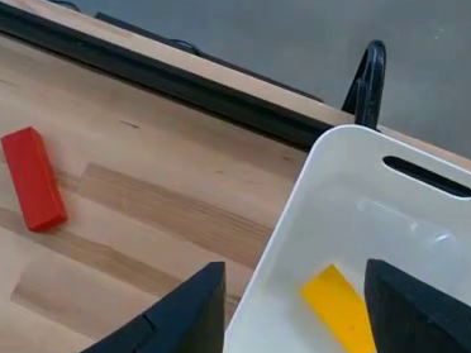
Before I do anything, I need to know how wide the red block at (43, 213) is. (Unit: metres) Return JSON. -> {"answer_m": 0.028}
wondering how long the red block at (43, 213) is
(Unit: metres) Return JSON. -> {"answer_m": 0.080}
